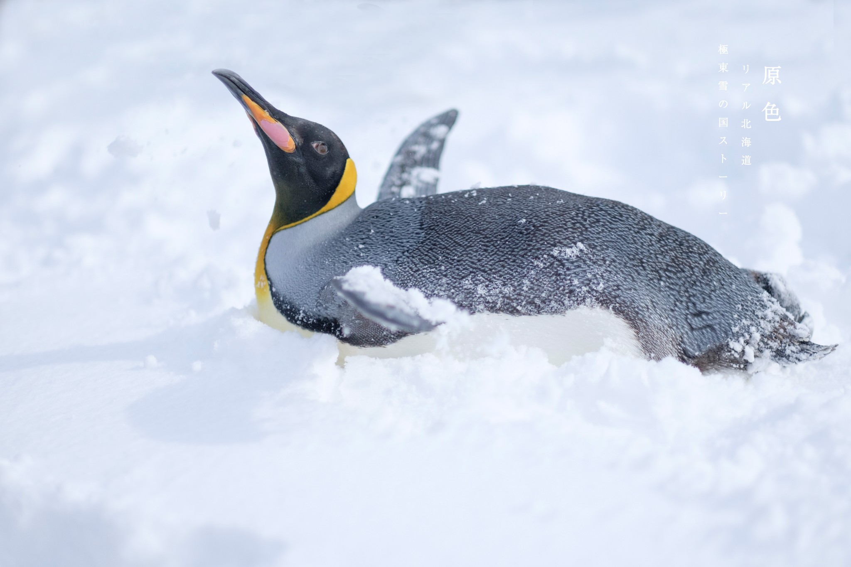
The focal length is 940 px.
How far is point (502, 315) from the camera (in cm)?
118.8
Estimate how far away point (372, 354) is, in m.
1.241
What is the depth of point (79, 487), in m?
1.001
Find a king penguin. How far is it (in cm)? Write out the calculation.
Pixel: (493, 260)
Opposite edges: (272, 213), (834, 345)
Apparent size = √((834 - 272)² + (345 - 213)²) = 577 px
True size ≈ 76.0 cm
Distance = focal length × true size / apparent size = 940 × 76.0 / 577 = 123.8 cm
